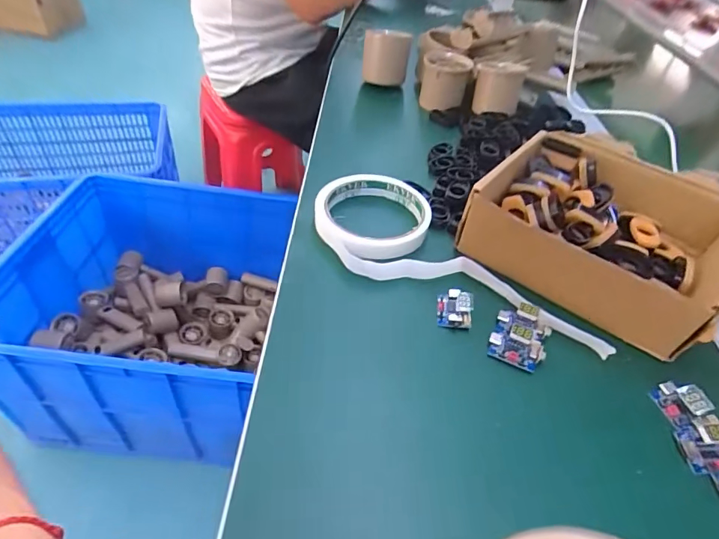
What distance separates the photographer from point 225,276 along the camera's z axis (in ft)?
3.769

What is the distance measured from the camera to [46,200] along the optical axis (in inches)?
41.70

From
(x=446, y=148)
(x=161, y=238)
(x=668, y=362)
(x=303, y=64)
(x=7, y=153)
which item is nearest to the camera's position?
(x=668, y=362)

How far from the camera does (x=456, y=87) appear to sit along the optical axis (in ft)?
1.700

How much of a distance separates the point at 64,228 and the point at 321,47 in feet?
2.096

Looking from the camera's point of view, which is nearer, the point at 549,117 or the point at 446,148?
the point at 446,148

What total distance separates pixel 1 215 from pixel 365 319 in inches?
43.00

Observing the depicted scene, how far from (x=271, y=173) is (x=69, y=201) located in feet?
2.208

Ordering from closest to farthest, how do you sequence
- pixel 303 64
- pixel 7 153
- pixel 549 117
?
pixel 549 117
pixel 303 64
pixel 7 153

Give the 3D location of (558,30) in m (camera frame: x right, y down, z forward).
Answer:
(0.276, -0.332, 0.620)

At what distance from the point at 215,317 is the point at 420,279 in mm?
834

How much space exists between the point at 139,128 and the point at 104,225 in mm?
387

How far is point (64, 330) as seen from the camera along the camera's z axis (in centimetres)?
89.3

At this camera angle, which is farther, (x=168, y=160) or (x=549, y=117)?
(x=168, y=160)

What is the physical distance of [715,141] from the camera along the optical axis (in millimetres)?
1458

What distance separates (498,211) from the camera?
309 millimetres

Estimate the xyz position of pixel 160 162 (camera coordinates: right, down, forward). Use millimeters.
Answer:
(-582, -312, 1306)

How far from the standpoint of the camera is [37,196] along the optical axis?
3.450 ft

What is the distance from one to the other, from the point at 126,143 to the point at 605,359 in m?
1.378

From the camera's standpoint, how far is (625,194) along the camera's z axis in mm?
378

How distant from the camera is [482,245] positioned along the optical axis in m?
0.328

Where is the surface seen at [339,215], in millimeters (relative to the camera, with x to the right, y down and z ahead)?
(-17, -47, 384)

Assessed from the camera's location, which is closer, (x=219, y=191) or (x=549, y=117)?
(x=549, y=117)
